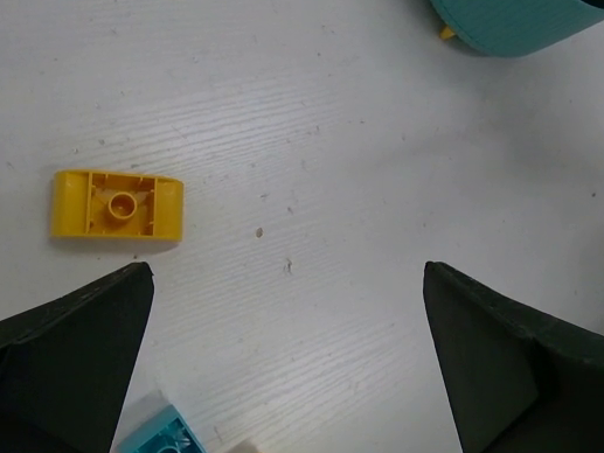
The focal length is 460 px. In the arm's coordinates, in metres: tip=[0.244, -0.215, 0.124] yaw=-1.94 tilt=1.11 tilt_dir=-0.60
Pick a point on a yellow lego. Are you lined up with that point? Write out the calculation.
Yellow lego: pixel (95, 203)
Going straight down, the gripper lands at: (205, 285)
Gap right in the image ≈ -0.058 m
Gap up in the image ≈ 0.037 m
Image right, in the arm's axes = (cos(yaw), sin(yaw)) = (cos(-1.94), sin(-1.94)) = (-0.361, -0.933)
Image up, in the arm's axes = (-sin(yaw), cos(yaw)) = (0.933, -0.361)
Move = gap right × image right + gap up × image up = -0.058 × (-0.361, -0.933) + 0.037 × (0.933, -0.361) = (0.055, 0.041) m
Target = tip + move = (0.244, -0.215) + (0.055, 0.041) = (0.299, -0.174) m
Distance to move = √(0.055² + 0.041²) = 0.069 m
Lined up (within 0.02 m)? 0.069 ≥ 0.02, so no
